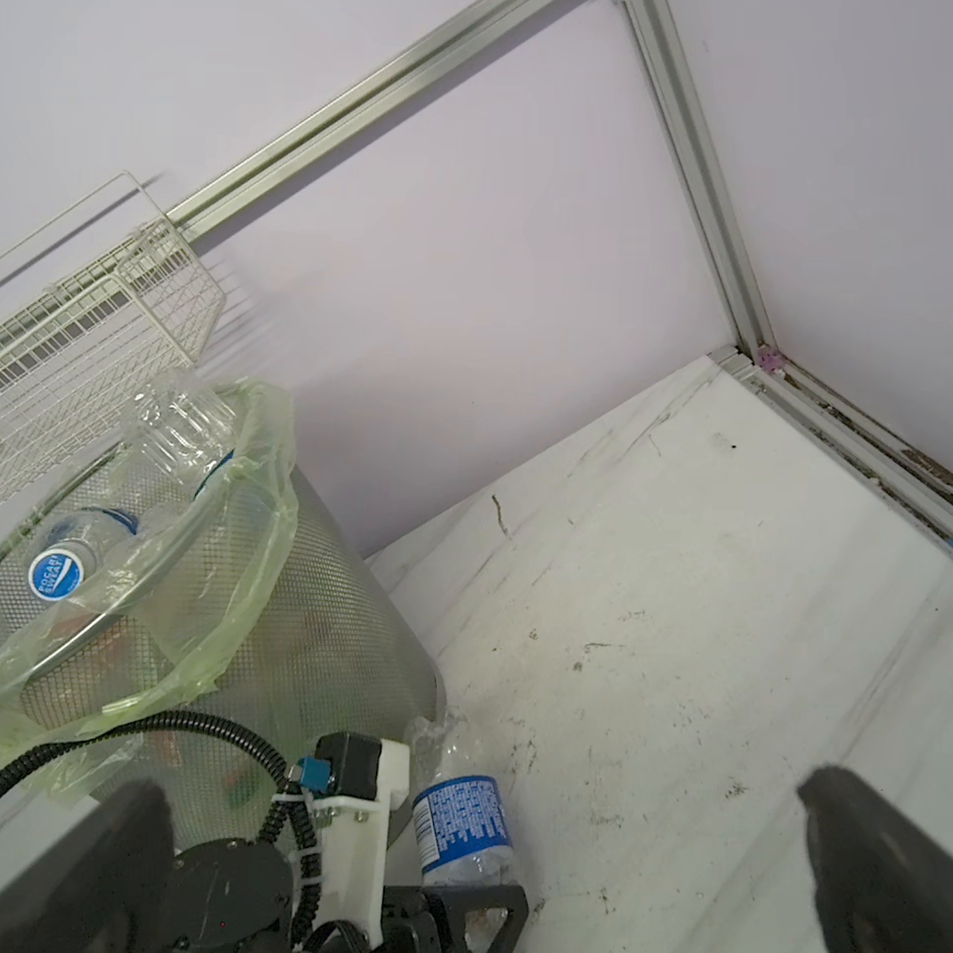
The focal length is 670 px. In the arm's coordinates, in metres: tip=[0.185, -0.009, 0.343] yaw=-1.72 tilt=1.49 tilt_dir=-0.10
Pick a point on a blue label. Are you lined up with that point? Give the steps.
Blue label: at (461, 808)
Going straight down, the gripper lands: below the picture
Error right in the picture ≈ -0.169 m
Error up in the picture ≈ 0.184 m
Picture right, in the arm's axes = (cos(yaw), sin(yaw)) = (cos(-1.72), sin(-1.72)) = (-0.149, -0.989)
Picture up, in the arm's axes = (-sin(yaw), cos(yaw)) = (0.989, -0.149)
Move = error right * picture right + error up * picture up = -0.169 * (-0.149, -0.989) + 0.184 * (0.989, -0.149) = (0.207, 0.140) m
Goal = tip + move = (0.185, -0.009) + (0.207, 0.140) = (0.392, 0.131) m
Length of the move = sqrt(0.207^2 + 0.140^2) = 0.250 m
Lined up (within 0.02 m)? 0.250 >= 0.02, so no
